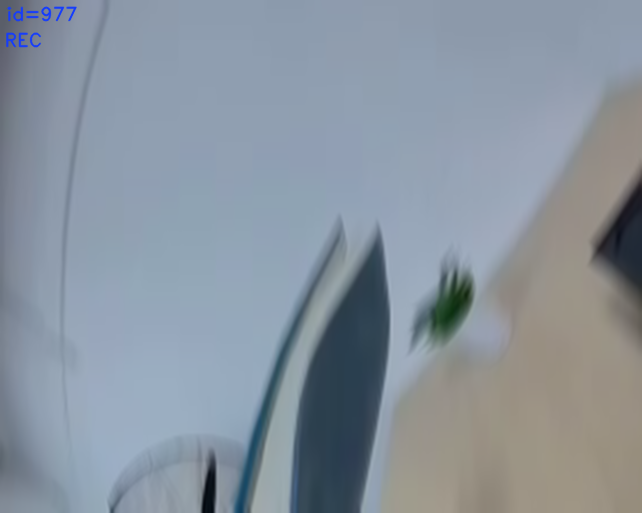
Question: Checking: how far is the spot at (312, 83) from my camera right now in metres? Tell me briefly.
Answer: Close to 0.887 m.

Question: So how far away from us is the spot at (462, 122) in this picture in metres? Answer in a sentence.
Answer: That's 0.820 m.

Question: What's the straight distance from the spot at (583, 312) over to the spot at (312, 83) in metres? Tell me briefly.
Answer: Approximately 0.775 m.

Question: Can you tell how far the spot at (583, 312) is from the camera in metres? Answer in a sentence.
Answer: I'd estimate 0.407 m.

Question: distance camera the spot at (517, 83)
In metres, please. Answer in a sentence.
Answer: It's about 0.771 m away.

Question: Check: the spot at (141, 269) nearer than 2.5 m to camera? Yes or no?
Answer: Yes

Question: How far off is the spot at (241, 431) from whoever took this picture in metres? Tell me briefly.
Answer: About 1.175 m.

